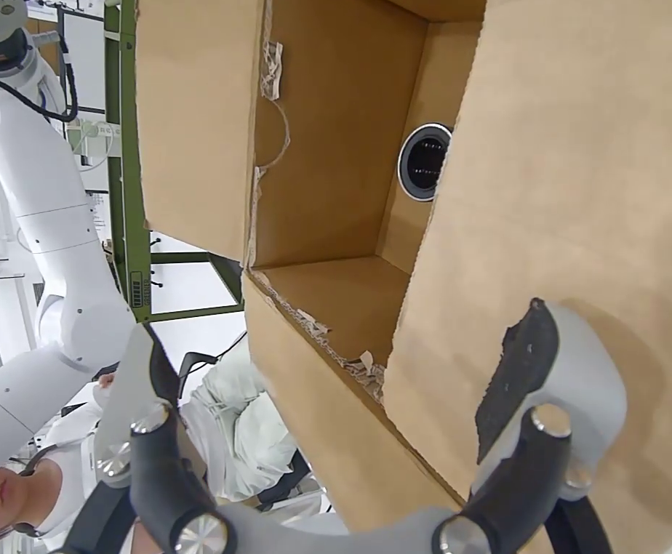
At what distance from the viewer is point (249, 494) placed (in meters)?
0.90

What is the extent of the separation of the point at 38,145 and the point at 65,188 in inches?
2.08

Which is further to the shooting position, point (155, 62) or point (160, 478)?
point (155, 62)

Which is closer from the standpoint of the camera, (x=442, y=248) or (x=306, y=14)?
(x=442, y=248)

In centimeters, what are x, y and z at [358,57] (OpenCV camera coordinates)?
(1.6, -17.5, 28.4)

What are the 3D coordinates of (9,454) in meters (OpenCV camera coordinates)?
(-0.386, 0.207, 0.376)

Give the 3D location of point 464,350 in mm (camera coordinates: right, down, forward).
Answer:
(48, 28, 129)

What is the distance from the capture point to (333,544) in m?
0.06

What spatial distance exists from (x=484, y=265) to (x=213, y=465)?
92.4 centimetres

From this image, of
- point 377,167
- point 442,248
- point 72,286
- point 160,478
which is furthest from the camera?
point 72,286

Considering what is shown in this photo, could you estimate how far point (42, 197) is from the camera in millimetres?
406

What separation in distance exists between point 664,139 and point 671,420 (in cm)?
7.0

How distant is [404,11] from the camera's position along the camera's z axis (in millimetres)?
290

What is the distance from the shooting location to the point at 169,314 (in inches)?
37.76

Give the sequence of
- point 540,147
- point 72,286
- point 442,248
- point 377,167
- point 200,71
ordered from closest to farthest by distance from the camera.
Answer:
1. point 540,147
2. point 442,248
3. point 200,71
4. point 377,167
5. point 72,286

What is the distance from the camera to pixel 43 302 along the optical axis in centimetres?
44.4

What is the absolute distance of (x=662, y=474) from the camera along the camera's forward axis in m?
0.08

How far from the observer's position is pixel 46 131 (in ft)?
1.31

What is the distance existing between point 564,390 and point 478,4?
268mm

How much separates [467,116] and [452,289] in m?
0.06

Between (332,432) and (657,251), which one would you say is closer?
(657,251)

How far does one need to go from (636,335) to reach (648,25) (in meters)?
0.07

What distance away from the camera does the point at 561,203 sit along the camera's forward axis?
0.315 ft
